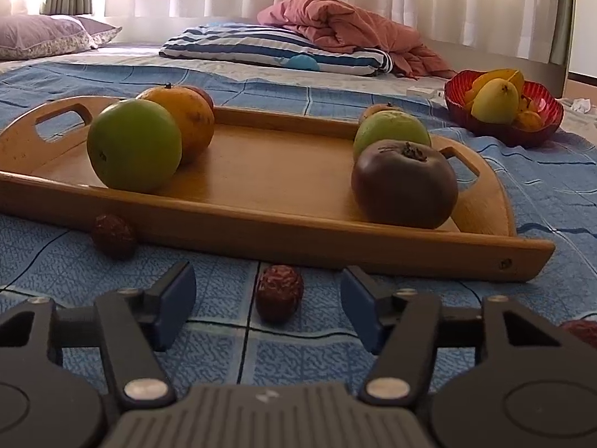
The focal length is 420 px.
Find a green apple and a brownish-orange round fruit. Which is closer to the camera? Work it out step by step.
Green apple: at (133, 143), depth ≈ 22.6 cm
Brownish-orange round fruit: at (195, 118), depth ≈ 28.2 cm
Compare the depths: 22.6 < 28.2
Answer: green apple
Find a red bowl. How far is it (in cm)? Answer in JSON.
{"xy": [547, 106], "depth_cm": 59.0}
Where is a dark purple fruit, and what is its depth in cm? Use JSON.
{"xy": [401, 183], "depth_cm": 21.6}
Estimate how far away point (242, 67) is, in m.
1.076
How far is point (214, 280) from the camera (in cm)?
18.1
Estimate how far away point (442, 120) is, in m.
0.611
